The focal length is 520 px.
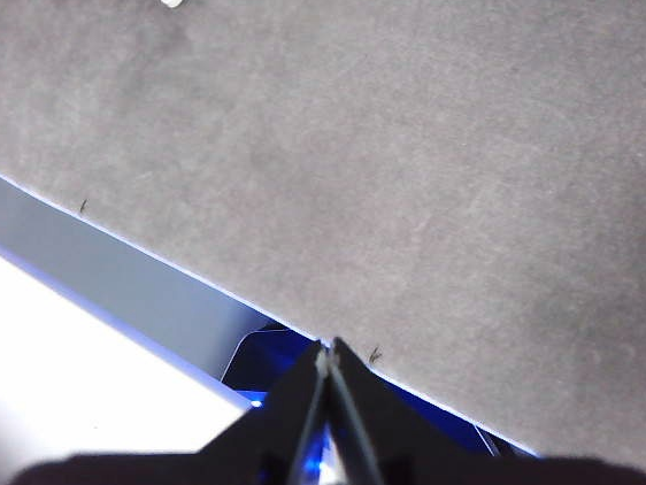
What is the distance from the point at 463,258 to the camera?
26.2 cm

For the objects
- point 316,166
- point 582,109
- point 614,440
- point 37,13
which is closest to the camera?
point 614,440

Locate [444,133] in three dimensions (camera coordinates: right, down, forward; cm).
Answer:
(6.5, -5.8, 27.7)

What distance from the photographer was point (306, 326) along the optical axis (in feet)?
0.930

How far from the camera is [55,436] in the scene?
33.0cm

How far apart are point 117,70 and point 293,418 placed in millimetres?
340

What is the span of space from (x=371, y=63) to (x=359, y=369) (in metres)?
0.229

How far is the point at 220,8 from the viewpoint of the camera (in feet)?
1.125

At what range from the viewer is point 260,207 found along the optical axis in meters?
0.307

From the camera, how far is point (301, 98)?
311 mm

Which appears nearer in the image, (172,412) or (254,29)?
(172,412)

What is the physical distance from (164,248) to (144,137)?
0.258ft

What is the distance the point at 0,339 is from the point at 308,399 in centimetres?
33.9

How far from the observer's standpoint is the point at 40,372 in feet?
1.112

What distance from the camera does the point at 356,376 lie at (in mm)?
107

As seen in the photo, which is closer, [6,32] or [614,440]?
[614,440]

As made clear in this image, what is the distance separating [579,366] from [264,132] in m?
0.211

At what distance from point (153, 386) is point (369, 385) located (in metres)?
0.240

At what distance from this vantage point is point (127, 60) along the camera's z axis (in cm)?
36.1

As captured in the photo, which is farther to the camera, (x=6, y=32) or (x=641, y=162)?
(x=6, y=32)

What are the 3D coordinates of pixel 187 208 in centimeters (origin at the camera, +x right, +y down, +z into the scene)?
(-8.4, -2.1, 32.4)

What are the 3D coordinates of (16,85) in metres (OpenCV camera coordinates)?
(-0.229, -0.117, 0.393)

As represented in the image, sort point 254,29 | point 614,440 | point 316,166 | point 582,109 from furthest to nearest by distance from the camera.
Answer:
point 254,29
point 316,166
point 582,109
point 614,440
